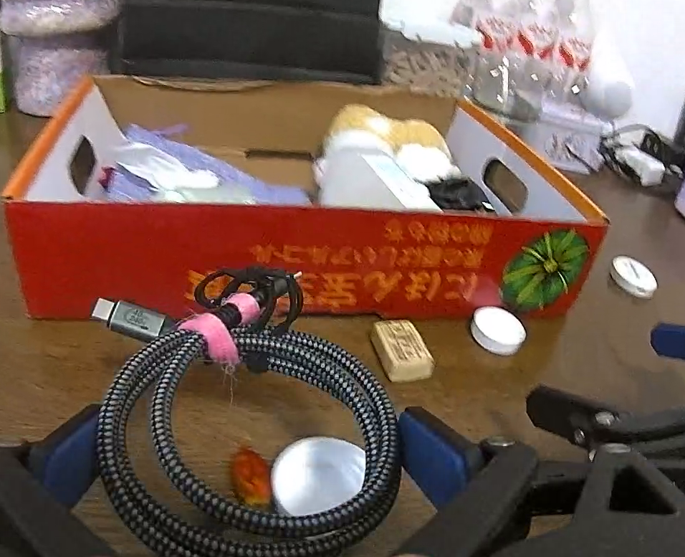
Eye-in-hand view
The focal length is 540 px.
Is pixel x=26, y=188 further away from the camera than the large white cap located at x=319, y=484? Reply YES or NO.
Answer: YES.
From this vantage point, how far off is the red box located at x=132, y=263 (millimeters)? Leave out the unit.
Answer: 238
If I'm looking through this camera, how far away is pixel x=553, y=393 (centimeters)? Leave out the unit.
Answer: 20.9
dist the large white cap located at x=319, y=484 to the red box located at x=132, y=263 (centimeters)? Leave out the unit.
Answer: 13.4
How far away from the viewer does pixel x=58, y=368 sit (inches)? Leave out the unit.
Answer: 8.9
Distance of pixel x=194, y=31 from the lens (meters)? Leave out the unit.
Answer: 0.476
